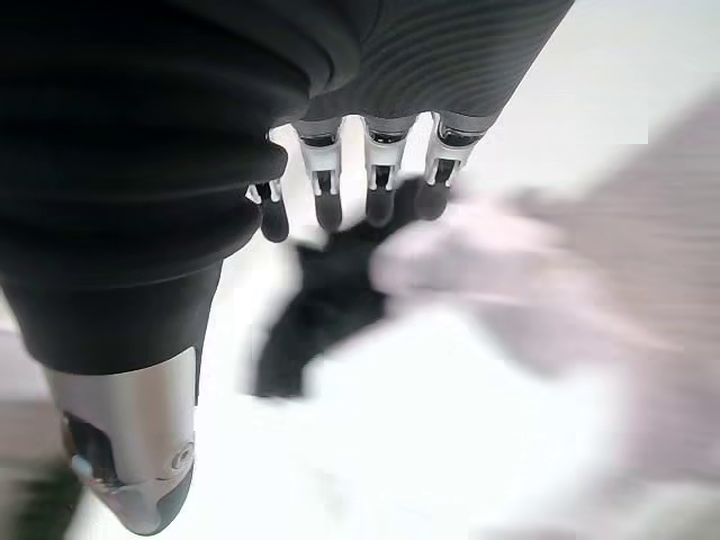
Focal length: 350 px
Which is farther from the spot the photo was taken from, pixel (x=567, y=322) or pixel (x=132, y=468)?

pixel (x=567, y=322)

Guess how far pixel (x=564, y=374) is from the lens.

28.0 centimeters

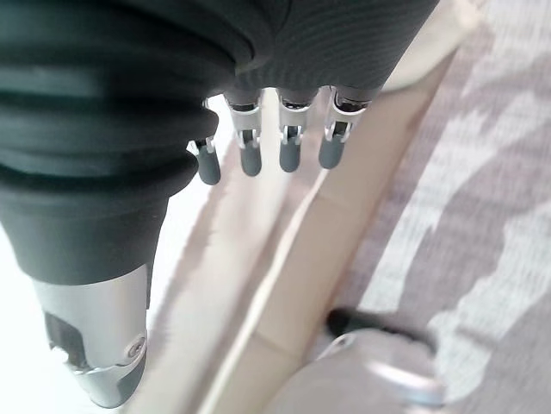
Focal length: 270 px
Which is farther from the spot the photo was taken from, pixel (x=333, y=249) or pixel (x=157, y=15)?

pixel (x=333, y=249)

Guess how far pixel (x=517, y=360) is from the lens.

50.2 centimeters

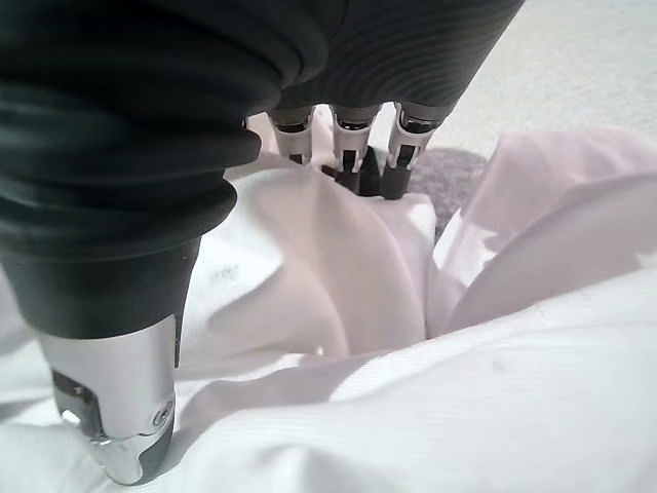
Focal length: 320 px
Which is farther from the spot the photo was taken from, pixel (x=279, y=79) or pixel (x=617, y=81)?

pixel (x=617, y=81)

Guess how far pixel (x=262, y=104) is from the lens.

6.5 centimeters

